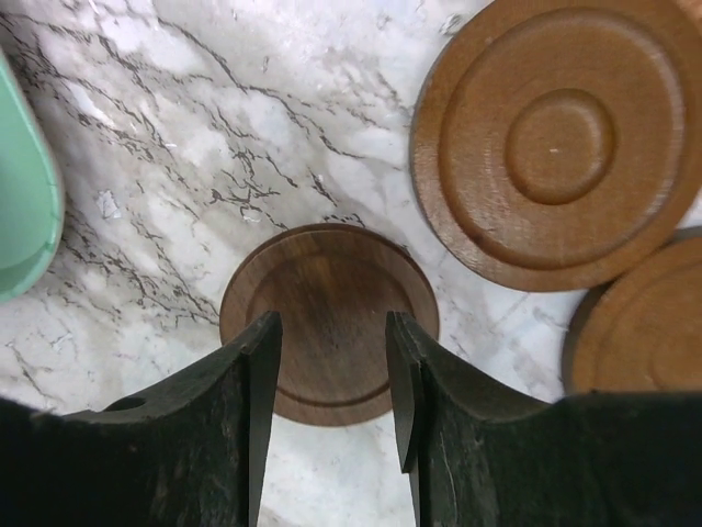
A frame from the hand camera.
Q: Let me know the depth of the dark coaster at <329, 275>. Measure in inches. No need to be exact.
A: ~7 inches.
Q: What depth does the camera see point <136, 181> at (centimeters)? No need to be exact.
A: ~16 centimeters.
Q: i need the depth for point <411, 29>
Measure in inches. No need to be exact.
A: ~6 inches.
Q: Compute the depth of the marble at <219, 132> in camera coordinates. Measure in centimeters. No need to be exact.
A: ~16 centimeters.
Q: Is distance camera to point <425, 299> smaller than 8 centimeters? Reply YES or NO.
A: NO.
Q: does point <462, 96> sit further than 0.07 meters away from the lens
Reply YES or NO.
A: YES.
